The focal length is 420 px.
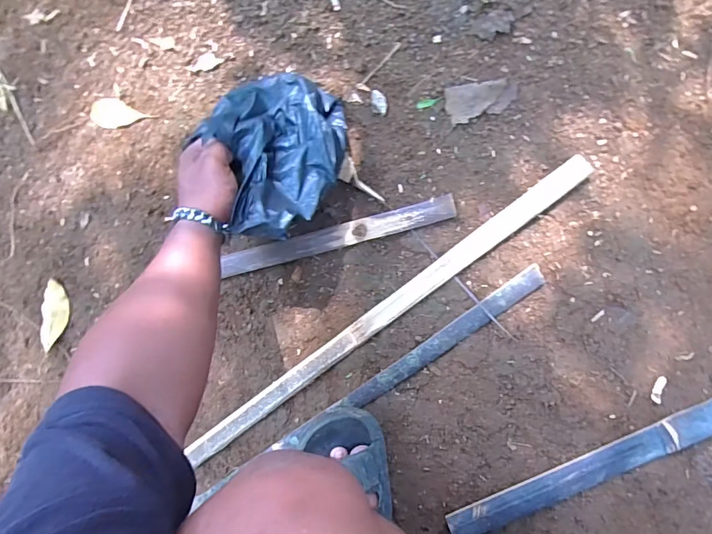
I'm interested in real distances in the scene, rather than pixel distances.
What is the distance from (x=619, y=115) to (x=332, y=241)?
37.3 centimetres

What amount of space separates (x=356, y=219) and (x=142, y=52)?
39.1cm

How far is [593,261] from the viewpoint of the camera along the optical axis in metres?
0.509

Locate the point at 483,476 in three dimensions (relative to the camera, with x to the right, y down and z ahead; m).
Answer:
(0.159, 0.262, 0.529)

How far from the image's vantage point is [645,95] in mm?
496

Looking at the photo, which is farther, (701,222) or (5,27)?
(5,27)

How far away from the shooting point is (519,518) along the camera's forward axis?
0.520 meters

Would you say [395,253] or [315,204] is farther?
[395,253]

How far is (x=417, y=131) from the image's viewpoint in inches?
21.08

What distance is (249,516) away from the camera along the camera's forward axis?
0.199m

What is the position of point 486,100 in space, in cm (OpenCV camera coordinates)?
(15.8, -20.2, 51.3)

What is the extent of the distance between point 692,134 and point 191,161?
571 millimetres

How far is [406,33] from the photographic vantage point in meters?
0.532

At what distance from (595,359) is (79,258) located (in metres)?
0.711

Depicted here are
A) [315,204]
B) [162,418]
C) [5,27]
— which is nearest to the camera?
[162,418]

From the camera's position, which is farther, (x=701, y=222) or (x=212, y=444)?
(x=212, y=444)

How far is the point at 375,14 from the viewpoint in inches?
21.02

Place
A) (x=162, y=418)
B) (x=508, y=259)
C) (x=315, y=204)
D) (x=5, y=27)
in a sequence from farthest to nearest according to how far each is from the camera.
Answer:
(x=5, y=27) → (x=508, y=259) → (x=315, y=204) → (x=162, y=418)

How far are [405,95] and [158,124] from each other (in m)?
0.342

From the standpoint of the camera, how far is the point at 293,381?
1.816ft

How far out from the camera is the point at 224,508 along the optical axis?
0.211 meters

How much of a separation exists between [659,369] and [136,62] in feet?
2.609

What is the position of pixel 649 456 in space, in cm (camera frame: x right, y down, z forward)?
(34.2, 22.1, 49.3)
